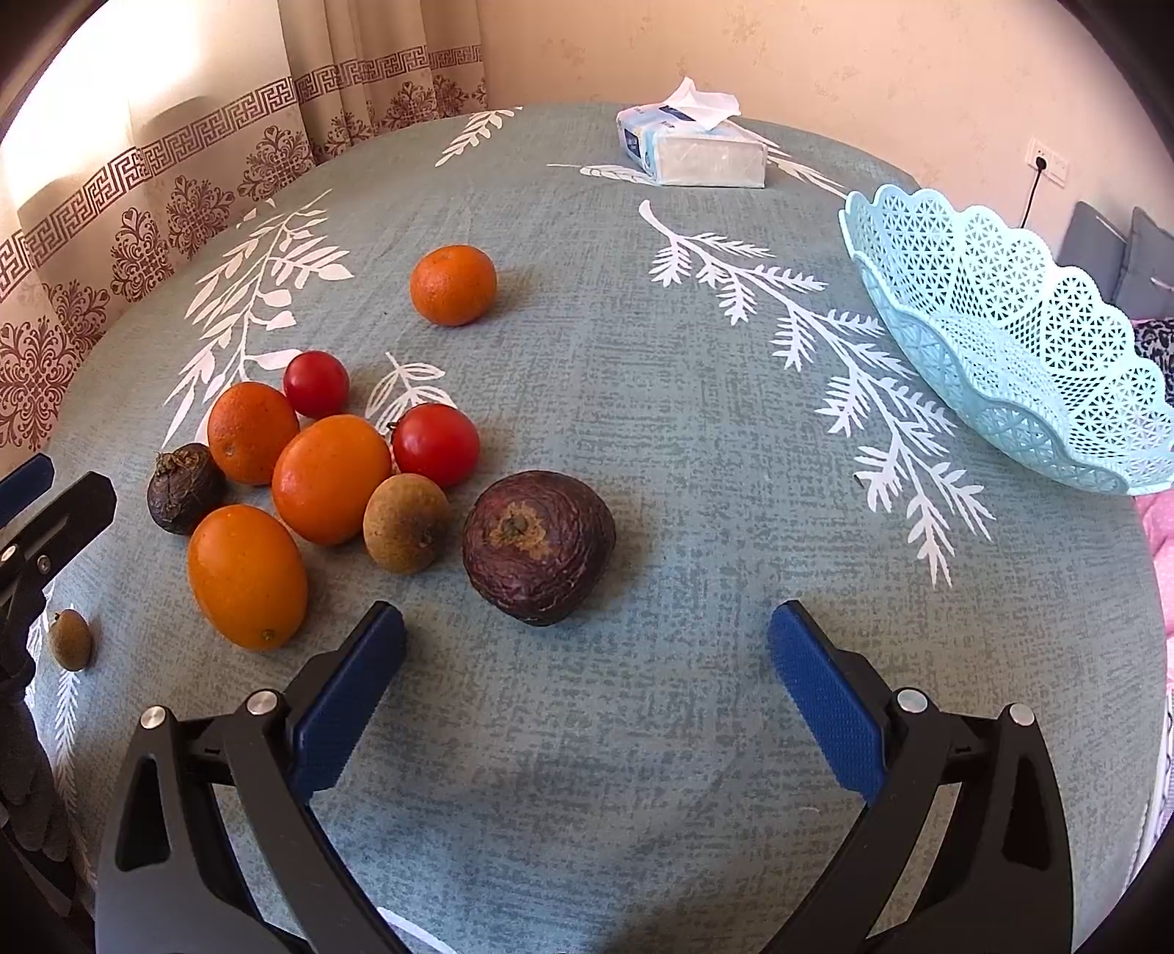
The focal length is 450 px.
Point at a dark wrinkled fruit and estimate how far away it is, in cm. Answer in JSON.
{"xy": [538, 547], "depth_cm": 10.5}
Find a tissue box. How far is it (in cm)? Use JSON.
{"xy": [694, 147], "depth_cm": 25.4}
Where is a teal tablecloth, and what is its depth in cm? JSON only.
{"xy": [588, 734], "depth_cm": 9.4}
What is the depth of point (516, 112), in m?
0.41
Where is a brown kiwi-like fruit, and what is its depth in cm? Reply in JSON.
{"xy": [406, 522], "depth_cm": 11.2}
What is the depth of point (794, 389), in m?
0.16
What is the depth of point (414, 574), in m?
0.12
